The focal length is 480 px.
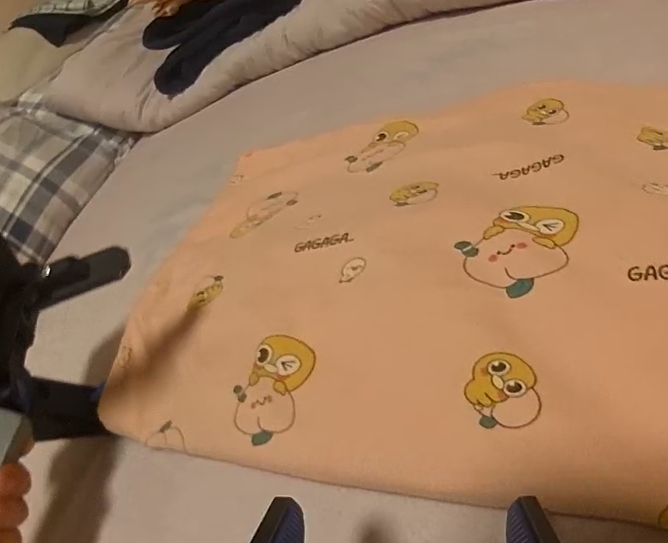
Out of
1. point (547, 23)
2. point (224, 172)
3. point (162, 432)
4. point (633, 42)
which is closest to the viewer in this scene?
point (162, 432)

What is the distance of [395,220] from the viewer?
0.657ft

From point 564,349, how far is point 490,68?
0.853ft

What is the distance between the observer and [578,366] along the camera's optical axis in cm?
11.8

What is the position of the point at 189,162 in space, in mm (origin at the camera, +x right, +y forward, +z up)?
(-162, 514, 126)

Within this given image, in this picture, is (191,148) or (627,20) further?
(191,148)

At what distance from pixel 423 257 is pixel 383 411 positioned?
61mm

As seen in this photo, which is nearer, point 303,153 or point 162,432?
point 162,432

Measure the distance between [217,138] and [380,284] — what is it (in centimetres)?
40.6

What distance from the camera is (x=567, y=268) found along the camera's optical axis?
140mm

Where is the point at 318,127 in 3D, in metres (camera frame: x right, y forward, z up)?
(-0.015, 0.380, 0.119)

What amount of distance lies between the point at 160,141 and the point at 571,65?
0.58m

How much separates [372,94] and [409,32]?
0.472 ft

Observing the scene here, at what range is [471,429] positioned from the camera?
12.5cm

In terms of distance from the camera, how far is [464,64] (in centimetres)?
34.0

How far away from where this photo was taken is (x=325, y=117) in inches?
15.38

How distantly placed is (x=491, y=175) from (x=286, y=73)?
44.5 centimetres

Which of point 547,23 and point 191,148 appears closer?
point 547,23

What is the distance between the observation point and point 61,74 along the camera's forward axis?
741mm

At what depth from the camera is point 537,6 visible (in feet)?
1.21

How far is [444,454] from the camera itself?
0.13 metres

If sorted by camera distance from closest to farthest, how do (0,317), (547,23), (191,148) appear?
(0,317)
(547,23)
(191,148)

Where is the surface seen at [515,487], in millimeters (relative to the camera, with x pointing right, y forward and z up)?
(47, 110, -56)
